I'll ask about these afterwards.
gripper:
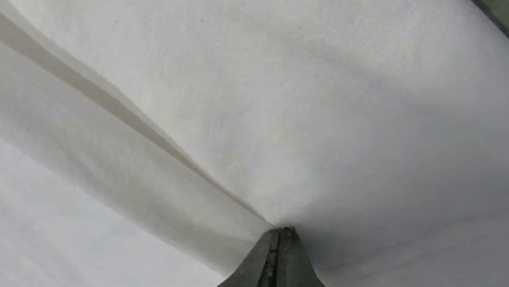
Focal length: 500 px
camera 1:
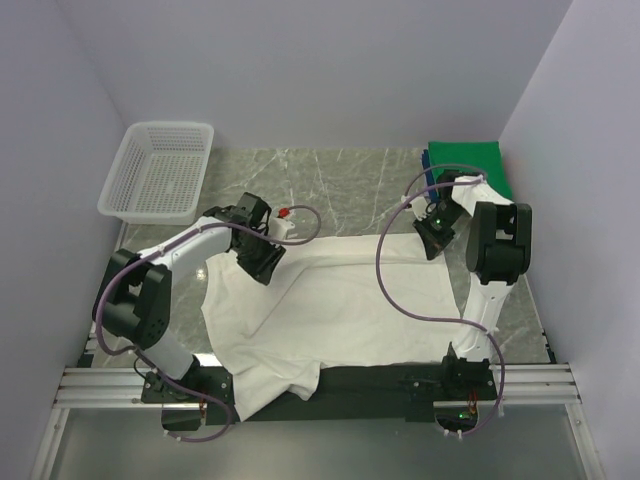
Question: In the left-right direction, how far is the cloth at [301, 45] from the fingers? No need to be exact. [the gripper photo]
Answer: 6 mm to the right

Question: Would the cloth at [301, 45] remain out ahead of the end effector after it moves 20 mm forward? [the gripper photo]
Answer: no

